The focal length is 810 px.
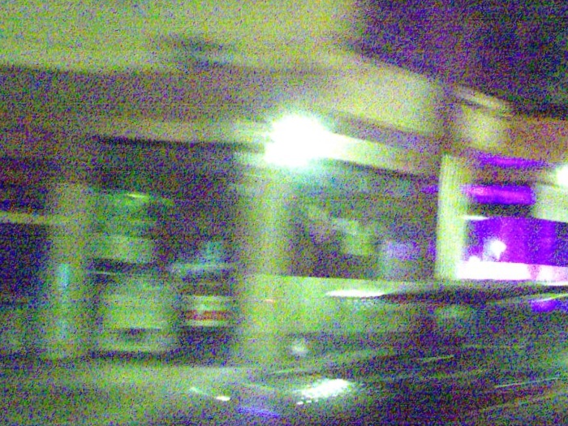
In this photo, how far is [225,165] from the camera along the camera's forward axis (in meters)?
10.1

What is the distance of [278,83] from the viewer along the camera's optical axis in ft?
23.0

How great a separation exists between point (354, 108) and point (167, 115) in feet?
6.54

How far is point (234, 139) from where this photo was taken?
32.8 ft

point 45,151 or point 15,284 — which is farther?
point 15,284

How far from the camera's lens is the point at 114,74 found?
6.92 m

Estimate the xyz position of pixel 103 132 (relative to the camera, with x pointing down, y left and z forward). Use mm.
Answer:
(-948, 2236, 9990)

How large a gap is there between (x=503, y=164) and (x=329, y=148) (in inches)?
144

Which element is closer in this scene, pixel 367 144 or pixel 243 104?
pixel 243 104

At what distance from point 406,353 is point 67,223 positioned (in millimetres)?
5831

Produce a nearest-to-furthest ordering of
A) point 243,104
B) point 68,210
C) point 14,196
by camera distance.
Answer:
point 243,104 < point 68,210 < point 14,196

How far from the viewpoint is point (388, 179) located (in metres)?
11.7

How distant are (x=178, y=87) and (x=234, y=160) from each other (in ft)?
9.31

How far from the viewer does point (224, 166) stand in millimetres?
10093

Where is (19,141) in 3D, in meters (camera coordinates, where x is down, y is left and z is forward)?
(-0.85, 3.30, 10.03)

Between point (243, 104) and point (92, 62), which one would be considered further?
point (243, 104)

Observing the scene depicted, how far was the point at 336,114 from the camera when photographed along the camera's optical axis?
818 cm

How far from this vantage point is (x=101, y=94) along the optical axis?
7.70 meters

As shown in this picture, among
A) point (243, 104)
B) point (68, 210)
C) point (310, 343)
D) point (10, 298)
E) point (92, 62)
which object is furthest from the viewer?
point (10, 298)

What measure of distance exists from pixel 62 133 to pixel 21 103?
1.65 m

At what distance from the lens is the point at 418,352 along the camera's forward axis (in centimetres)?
518

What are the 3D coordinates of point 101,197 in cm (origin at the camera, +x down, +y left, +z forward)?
(-22, 277, 1223)

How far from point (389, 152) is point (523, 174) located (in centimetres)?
388
